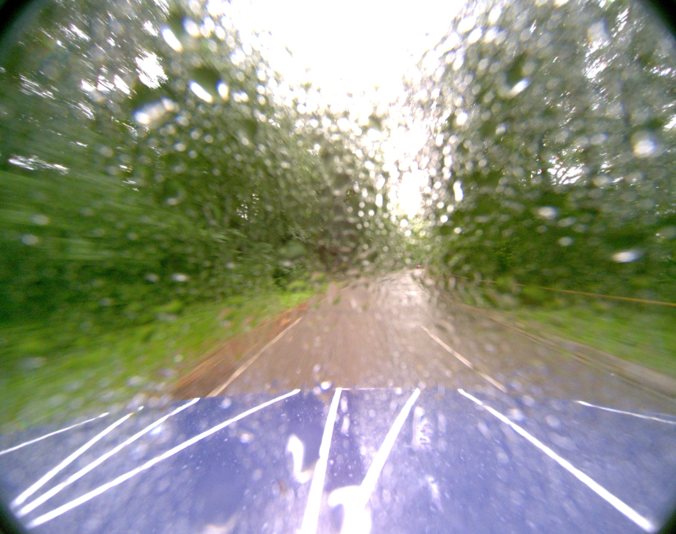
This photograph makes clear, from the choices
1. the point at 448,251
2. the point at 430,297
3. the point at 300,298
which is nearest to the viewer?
the point at 300,298

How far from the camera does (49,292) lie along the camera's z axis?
4522mm

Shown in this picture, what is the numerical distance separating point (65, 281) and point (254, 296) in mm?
6506

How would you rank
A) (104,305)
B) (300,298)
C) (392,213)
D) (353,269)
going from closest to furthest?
(104,305) → (300,298) → (353,269) → (392,213)

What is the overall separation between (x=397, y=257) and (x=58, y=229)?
72.6 meters

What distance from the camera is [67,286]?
4.97 metres

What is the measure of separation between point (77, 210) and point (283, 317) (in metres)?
5.40

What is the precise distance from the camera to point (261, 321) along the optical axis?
679 cm

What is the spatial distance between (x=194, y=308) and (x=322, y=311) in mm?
4447

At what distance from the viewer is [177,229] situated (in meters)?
6.22

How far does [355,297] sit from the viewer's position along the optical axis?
12.2 metres

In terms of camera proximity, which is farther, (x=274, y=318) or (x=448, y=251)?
(x=448, y=251)

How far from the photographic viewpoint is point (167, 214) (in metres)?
7.31

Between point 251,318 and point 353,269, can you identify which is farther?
point 353,269

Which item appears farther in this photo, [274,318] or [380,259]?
[380,259]

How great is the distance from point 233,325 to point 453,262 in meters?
26.6

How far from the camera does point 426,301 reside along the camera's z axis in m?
11.0

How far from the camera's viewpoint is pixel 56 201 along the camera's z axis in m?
4.37

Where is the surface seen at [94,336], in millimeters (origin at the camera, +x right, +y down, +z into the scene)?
(-4831, 1317, 4691)

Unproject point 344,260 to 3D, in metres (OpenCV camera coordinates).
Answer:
(0.79, -1.35, 36.11)

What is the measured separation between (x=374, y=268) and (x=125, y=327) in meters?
39.9

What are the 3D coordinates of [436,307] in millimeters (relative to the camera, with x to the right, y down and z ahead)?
(3814, 1486, 9334)

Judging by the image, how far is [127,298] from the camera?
5.22m
